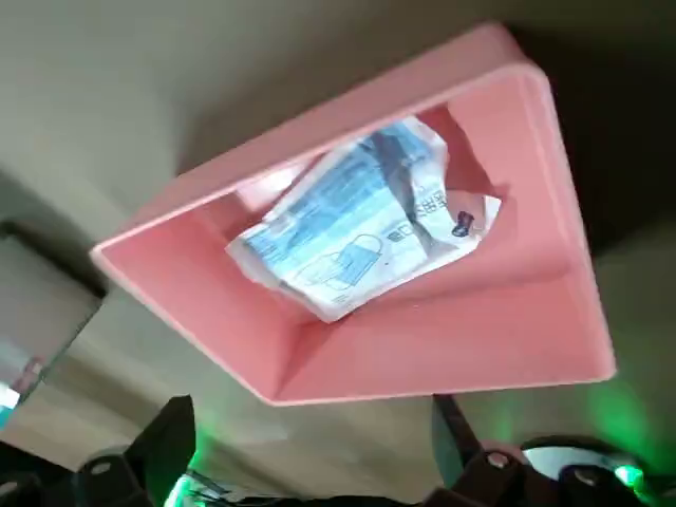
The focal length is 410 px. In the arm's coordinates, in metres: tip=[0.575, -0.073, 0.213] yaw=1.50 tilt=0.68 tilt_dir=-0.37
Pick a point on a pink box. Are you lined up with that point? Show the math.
Pink box: pixel (510, 316)
Spot straight below the gripper: (387, 153)
Offset right in the image ≈ 0.119 m
Offset up in the image ≈ -0.137 m
Image right, in the arm's axes = (cos(yaw), sin(yaw)) = (cos(1.50), sin(1.50)) = (0.071, 0.997)
Image up, in the arm's axes = (-sin(yaw), cos(yaw)) = (-0.997, 0.071)
Move = offset right × image right + offset up × image up = 0.119 × (0.071, 0.997) + (-0.137) × (-0.997, 0.071) = (0.145, 0.109) m
New position = tip + move = (0.575, -0.073) + (0.145, 0.109) = (0.720, 0.036) m
Length of the move = √(0.145² + 0.109²) = 0.181 m
Lined up (within 0.02 m)? 0.181 ≥ 0.02, so no
